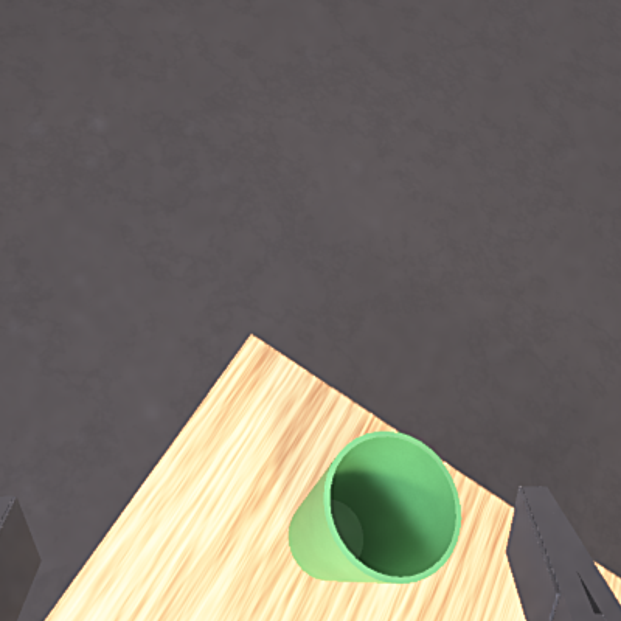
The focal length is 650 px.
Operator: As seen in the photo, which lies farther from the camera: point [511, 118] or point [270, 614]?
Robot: point [511, 118]
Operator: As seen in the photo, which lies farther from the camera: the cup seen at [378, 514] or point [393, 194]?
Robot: point [393, 194]
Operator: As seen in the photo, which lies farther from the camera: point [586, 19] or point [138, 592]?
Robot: point [586, 19]
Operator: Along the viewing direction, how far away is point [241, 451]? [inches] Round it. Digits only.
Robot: 16
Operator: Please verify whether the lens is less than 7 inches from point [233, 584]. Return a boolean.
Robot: False
